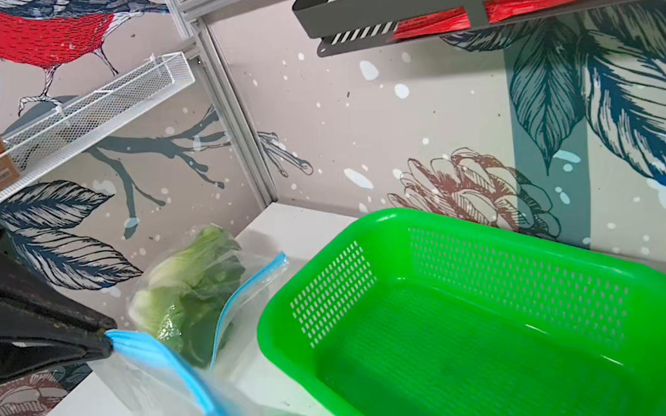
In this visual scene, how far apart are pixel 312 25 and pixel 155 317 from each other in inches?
16.99

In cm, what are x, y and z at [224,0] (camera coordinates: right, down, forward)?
(-18.4, -32.4, 70.2)

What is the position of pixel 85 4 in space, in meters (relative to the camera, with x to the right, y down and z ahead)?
(-0.423, -0.324, 0.683)

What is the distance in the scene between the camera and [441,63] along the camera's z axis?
62.0 centimetres

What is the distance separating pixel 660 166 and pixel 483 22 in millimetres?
301

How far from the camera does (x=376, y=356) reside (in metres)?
0.552

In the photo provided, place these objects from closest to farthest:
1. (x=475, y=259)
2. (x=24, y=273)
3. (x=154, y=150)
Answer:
(x=24, y=273), (x=475, y=259), (x=154, y=150)

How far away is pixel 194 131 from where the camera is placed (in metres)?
0.870

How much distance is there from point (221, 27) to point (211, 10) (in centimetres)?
6.8

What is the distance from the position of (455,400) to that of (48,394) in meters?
0.679

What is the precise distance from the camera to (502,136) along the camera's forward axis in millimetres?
627

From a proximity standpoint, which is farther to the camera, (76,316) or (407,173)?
(407,173)

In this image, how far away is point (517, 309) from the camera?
0.530 metres

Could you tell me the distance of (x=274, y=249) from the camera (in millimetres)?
816

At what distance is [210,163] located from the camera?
0.908m

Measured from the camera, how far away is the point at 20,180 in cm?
57.2

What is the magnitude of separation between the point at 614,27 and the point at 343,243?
370 millimetres

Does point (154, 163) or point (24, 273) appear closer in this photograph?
point (24, 273)

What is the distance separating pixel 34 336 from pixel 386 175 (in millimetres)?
637

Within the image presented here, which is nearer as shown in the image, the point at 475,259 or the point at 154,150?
the point at 475,259

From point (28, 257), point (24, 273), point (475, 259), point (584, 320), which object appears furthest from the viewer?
point (28, 257)

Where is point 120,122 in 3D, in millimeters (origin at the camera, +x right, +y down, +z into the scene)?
(-354, -132, 672)

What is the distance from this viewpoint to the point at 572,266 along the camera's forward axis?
46.4 centimetres
